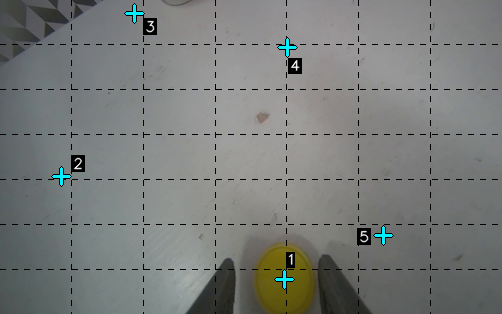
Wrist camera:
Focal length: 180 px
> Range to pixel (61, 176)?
163 mm
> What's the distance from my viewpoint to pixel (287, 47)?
176 mm
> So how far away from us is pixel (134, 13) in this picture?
263 mm
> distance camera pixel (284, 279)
90 mm
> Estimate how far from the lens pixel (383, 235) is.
96 mm
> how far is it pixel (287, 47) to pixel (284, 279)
183 mm
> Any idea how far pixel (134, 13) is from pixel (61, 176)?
219 mm
